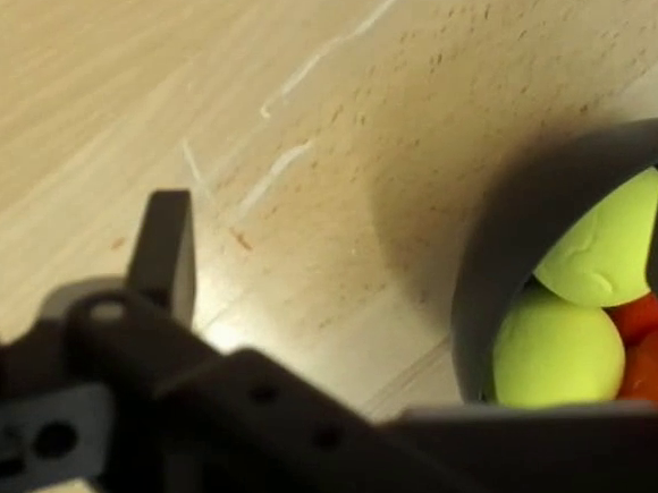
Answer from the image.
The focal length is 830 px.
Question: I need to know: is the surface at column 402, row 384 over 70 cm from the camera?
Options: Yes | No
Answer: No

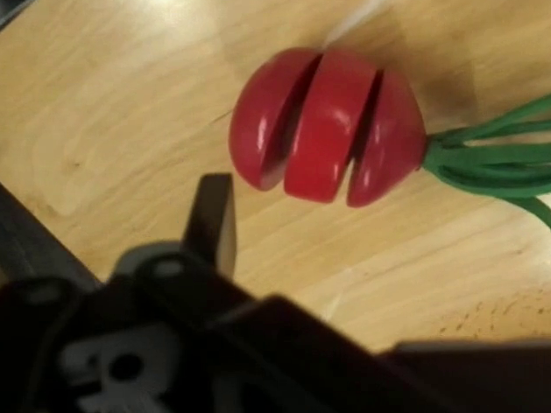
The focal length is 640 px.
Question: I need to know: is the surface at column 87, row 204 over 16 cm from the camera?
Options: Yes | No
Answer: Yes

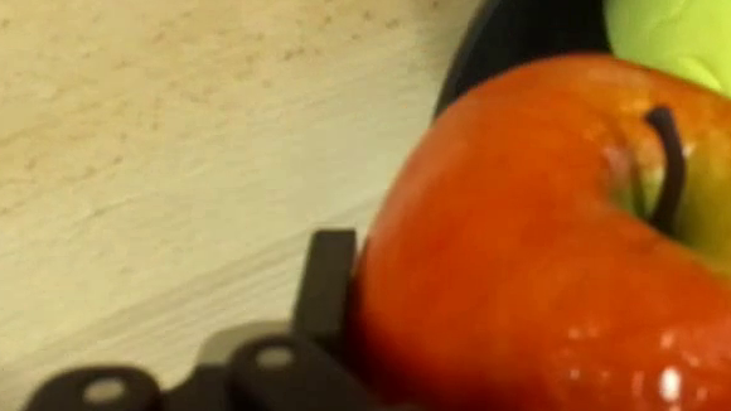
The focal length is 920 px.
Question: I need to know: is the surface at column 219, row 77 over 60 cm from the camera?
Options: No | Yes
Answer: No

